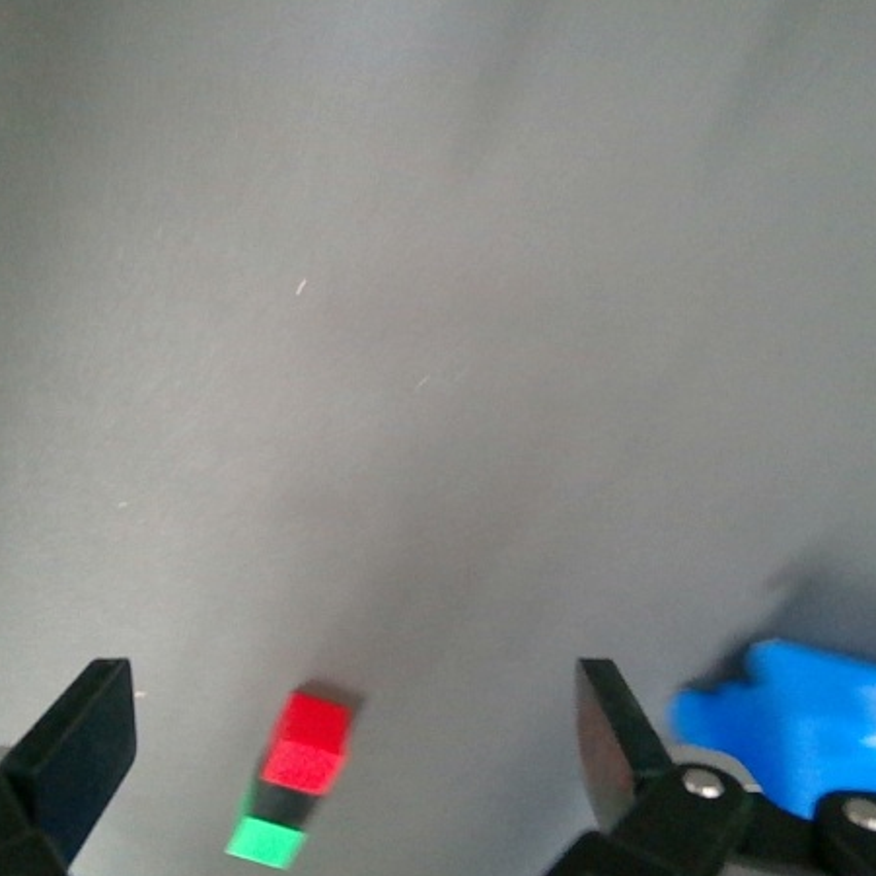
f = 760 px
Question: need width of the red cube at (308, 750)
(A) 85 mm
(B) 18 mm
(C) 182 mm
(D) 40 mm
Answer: D

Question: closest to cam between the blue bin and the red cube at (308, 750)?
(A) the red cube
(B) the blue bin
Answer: B

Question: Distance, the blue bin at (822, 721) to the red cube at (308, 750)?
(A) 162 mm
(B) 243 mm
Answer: B

